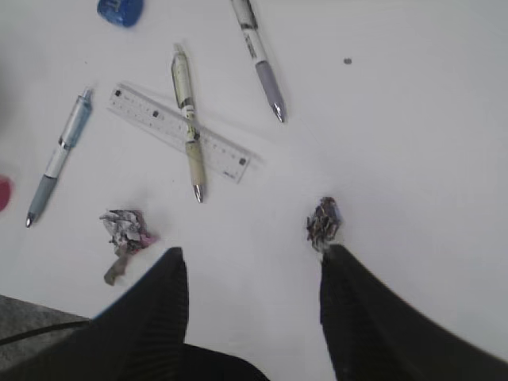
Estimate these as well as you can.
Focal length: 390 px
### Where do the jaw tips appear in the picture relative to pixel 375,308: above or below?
above

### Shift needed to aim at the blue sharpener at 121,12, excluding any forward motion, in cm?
11.6 centimeters to the left / 6.0 centimeters up

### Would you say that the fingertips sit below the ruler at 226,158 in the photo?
yes

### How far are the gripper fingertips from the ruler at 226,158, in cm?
20.9 centimeters

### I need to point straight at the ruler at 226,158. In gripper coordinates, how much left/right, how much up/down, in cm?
1.7 centimeters to the left / 4.8 centimeters down

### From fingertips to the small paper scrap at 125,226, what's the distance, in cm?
25.5 centimeters

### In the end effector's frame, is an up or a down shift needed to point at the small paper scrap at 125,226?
down

